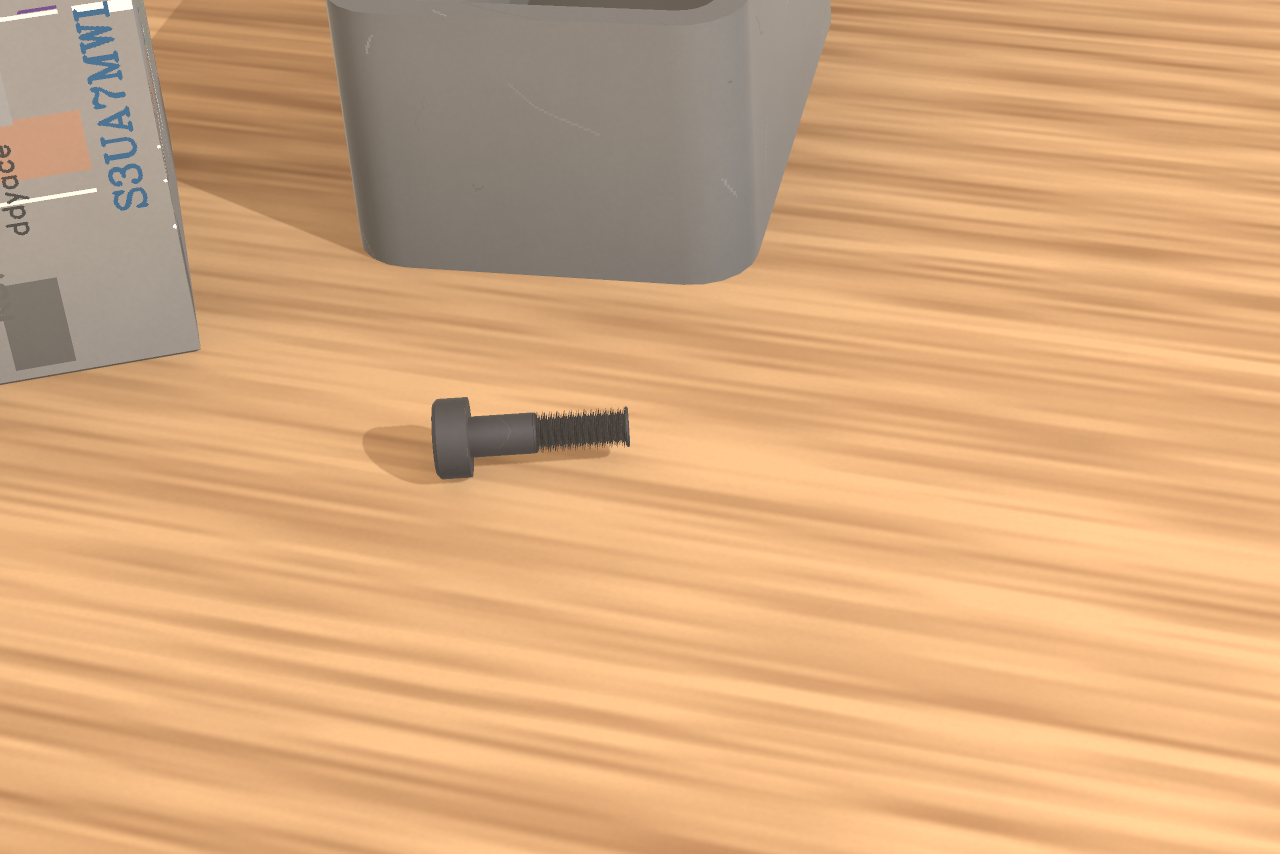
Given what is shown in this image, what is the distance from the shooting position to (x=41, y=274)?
0.356m

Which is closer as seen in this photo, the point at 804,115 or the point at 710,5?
the point at 710,5

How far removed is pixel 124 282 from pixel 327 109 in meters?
0.083

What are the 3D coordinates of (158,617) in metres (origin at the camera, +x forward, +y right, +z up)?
(0.319, -0.064, -0.025)

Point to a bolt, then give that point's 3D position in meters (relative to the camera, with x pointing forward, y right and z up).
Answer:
[513,434], at (0.335, -0.018, -0.001)

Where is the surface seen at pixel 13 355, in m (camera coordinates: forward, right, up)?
(0.362, -0.095, 0.011)

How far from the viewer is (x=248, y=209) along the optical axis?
15.92 inches

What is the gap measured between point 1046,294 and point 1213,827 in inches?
4.49

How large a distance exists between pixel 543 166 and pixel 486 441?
55mm

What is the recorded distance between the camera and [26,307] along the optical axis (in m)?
0.358

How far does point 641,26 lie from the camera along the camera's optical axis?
352mm

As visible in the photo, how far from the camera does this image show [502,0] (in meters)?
0.451

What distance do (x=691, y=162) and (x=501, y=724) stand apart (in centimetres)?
10.5

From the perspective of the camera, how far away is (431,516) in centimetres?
33.3

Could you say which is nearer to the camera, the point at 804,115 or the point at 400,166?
the point at 400,166

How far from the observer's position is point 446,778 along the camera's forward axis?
29.1cm

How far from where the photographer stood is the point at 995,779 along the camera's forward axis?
28.5cm

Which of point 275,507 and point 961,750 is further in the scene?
point 275,507
